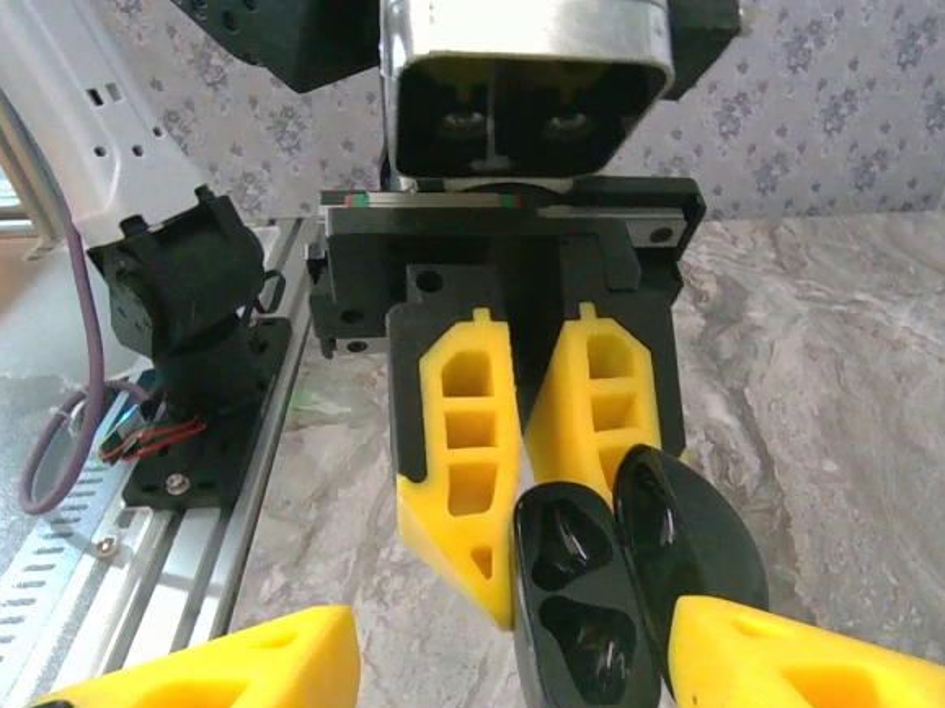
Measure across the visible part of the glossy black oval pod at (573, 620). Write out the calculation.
True span ≈ 2.2 cm
Endpoints: (514, 639), (636, 602)
Span in pixels = √((636 − 514)² + (639 − 602)²) = 127 px
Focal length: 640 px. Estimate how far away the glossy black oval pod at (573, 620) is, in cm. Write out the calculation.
Distance = focal length × true span ÷ span in pixels = 640 × 2.2 ÷ 127 = 11.1 cm
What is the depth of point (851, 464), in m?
0.416
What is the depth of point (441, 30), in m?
0.096
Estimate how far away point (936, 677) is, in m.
0.066
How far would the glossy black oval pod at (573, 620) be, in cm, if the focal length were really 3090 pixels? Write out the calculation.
Distance = focal length × true span ÷ span in pixels = 3090 × 2.2 ÷ 127 = 53.5 cm
